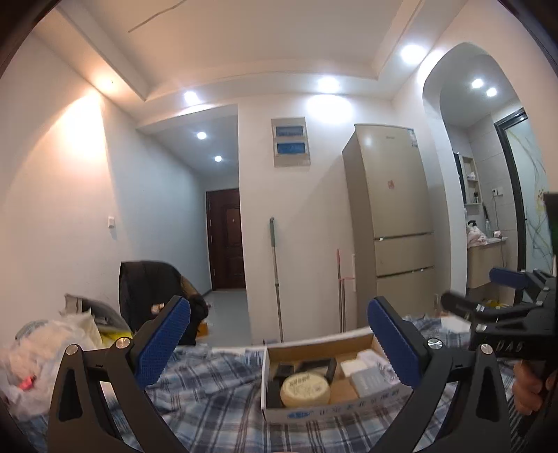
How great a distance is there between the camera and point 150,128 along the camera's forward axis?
1.968 metres

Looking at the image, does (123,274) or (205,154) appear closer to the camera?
(123,274)

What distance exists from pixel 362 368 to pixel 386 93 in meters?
2.479

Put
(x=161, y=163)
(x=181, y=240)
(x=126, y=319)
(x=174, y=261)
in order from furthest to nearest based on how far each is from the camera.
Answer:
(x=181, y=240) → (x=174, y=261) → (x=161, y=163) → (x=126, y=319)

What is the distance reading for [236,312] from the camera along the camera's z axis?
289.9 centimetres

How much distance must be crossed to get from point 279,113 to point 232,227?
2.939 m

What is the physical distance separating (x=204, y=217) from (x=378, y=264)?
3891mm

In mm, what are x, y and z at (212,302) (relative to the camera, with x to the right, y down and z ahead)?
(-1134, 1147, 3409)

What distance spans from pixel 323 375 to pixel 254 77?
2.124 m

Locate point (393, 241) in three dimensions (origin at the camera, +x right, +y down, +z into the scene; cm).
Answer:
(76.4, 4.0, 128.0)

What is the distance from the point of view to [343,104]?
183.1 centimetres

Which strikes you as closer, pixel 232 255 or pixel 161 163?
pixel 161 163

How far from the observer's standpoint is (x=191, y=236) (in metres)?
3.621

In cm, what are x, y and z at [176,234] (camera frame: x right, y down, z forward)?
(-157.8, -1.6, 304.0)

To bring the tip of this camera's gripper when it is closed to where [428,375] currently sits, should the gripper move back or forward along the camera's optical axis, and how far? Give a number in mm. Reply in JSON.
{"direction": "back", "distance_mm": 84}

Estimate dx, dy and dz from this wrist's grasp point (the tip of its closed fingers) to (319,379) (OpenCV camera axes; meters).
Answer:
(0.060, 0.178, 0.129)

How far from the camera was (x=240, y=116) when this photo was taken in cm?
184.3

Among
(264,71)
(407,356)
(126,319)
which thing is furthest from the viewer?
(264,71)

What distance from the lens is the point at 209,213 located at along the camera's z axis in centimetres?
446.2

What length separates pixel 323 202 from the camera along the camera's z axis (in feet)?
5.867

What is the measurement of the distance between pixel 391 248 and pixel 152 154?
2868mm

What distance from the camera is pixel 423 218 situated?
1.272m

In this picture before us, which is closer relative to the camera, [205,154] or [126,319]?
[126,319]

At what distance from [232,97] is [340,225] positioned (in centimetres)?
167.4

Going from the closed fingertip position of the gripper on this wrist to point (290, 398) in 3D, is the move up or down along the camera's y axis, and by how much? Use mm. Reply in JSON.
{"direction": "down", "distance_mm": 187}

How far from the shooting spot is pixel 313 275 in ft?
5.737

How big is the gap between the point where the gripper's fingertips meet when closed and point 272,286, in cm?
167.2
